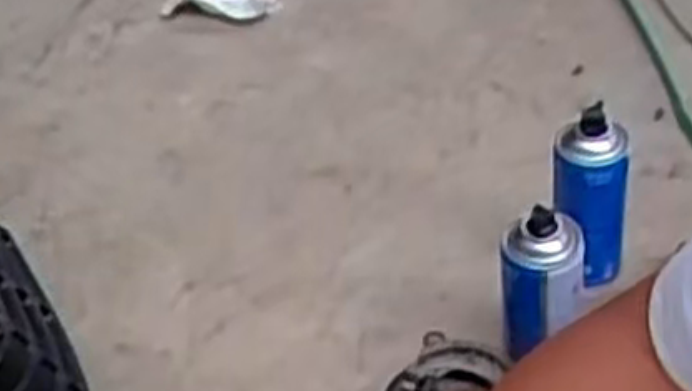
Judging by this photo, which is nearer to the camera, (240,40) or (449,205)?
(449,205)

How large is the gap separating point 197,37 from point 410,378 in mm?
647

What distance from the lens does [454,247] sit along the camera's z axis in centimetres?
118.2

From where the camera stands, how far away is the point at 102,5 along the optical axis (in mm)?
1576

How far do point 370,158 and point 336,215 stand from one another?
8.7 centimetres

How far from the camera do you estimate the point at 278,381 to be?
1101 millimetres

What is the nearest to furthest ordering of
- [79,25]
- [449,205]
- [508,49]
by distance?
1. [449,205]
2. [508,49]
3. [79,25]

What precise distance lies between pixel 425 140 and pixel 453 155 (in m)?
0.034

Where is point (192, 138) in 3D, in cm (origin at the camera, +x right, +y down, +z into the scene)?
(-16.8, -6.2, 135.7)

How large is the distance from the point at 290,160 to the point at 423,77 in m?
0.185

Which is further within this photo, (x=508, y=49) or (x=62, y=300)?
(x=508, y=49)

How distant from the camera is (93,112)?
1402 millimetres

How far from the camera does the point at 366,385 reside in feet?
3.539

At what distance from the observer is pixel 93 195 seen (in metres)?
1.299

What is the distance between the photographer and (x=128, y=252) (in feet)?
4.066

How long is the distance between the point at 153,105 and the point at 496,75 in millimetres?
387

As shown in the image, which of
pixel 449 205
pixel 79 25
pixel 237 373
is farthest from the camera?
pixel 79 25

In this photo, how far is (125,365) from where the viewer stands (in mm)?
1126

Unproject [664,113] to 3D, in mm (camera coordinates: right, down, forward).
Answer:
(340, -87, 1301)

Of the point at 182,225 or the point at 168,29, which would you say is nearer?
the point at 182,225

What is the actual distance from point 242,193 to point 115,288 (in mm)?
173

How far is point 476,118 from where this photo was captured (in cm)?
131.7

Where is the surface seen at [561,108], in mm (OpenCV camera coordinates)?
(234, -94, 1329)
